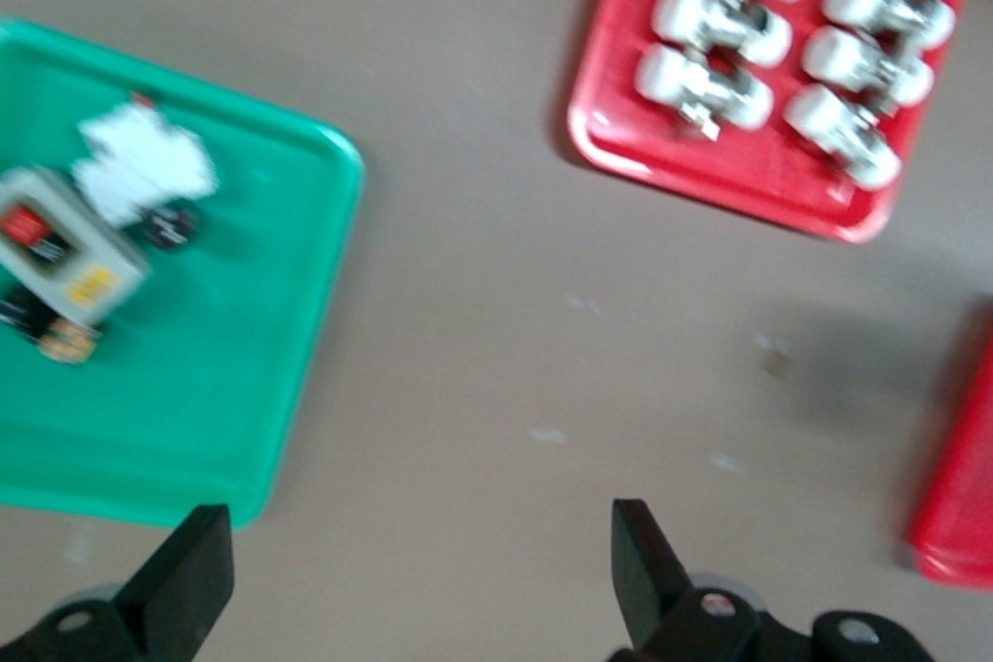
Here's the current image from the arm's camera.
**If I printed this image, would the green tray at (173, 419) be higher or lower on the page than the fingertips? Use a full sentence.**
The green tray at (173, 419) is higher in the image.

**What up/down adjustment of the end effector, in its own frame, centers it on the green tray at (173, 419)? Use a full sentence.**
The up/down offset of the green tray at (173, 419) from the tool axis, in gripper coordinates, is 85 mm down.

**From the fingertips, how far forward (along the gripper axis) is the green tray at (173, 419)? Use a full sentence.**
Along where the gripper points, the separation between its tips and the green tray is 332 mm.

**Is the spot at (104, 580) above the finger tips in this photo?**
No.

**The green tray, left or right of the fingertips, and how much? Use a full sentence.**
Laterally, the green tray lies away from the gripper tips by 219 mm to the left.

